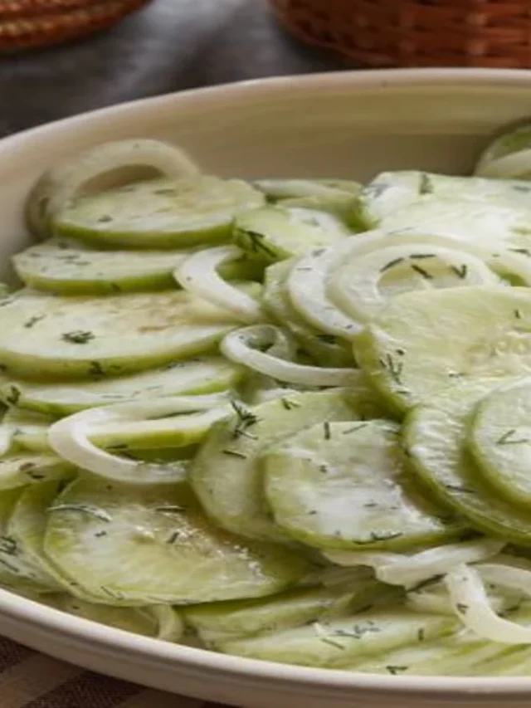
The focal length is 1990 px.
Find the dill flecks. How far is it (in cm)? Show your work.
Position in the image: (83, 510)
Opposite edges: (48, 506), (112, 517)
Size in the image = √((112 − 48)² + (517 − 506)²) = 65 px
Real size ≈ 1.2 cm
Distance = focal length × real size ÷ size in the image = 1990 × 1.2 ÷ 65 = 36.7 cm
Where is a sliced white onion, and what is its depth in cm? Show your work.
Position in the image: (119, 413)
Opposite edges: (56, 451), (228, 413)
Size in the image = √((228 − 56)² + (451 − 413)²) = 176 px
Real size ≈ 3.4 cm
Distance = focal length × real size ÷ size in the image = 1990 × 3.4 ÷ 176 = 38.4 cm
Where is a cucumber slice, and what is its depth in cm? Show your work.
Position in the image: (156, 548)
Opposite edges: (49, 523), (298, 578)
Size in the image = √((298 − 49)² + (578 − 523)²) = 255 px
Real size ≈ 4.7 cm
Distance = focal length × real size ÷ size in the image = 1990 × 4.7 ÷ 255 = 36.7 cm
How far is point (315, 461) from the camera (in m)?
0.375
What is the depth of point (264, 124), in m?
0.512
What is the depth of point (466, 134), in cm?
51.1
